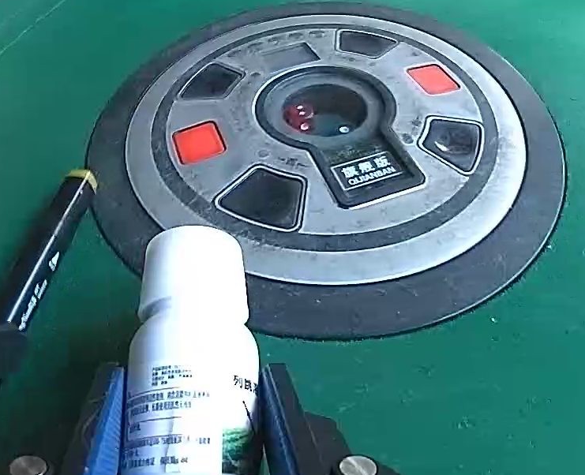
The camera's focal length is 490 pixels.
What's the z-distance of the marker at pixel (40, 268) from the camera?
16.9 cm
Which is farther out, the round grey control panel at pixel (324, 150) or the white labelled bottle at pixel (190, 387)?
the round grey control panel
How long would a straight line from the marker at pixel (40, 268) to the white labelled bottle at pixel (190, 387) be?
10.2 cm
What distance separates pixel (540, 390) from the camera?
13.9 cm
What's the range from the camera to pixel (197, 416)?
9.8 cm
